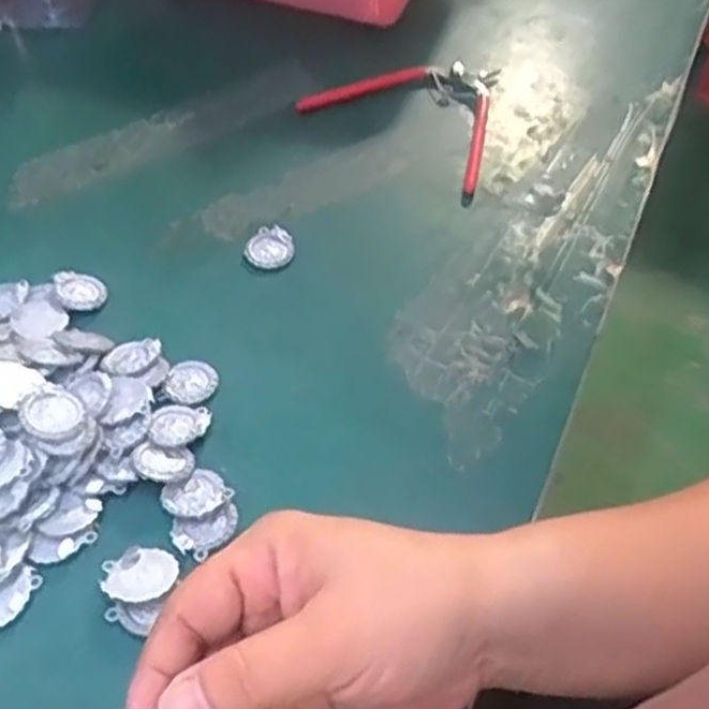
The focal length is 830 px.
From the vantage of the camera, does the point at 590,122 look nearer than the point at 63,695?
No

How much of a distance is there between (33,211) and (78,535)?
0.740ft

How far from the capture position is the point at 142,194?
50.9 cm

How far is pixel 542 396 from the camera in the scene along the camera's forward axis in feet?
1.398

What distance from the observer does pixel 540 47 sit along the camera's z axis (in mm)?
627

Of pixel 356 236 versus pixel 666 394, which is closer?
pixel 356 236

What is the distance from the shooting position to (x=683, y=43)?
70.4cm

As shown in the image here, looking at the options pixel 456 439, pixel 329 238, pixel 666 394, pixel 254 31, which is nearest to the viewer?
pixel 456 439

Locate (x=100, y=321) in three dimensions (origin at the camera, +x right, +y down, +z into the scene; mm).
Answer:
(-137, -18, 445)

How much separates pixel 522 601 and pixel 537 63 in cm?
46.1

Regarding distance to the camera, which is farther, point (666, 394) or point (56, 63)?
point (666, 394)

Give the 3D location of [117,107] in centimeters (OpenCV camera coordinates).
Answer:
(-16.4, -17.1, 56.8)

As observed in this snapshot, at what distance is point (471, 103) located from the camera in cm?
57.4

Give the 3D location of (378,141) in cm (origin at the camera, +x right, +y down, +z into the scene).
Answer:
(1.6, -14.2, 54.8)

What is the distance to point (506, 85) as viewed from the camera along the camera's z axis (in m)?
0.587

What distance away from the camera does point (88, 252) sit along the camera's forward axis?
0.475 m

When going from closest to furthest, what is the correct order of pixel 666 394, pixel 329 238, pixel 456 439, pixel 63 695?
pixel 63 695, pixel 456 439, pixel 329 238, pixel 666 394

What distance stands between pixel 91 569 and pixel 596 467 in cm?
102.7

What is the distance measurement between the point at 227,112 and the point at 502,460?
324mm

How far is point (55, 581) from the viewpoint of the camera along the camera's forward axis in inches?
13.80

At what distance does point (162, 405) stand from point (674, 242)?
1404mm

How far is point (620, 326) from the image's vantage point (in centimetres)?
140.5

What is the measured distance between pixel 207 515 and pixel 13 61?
1.356 ft
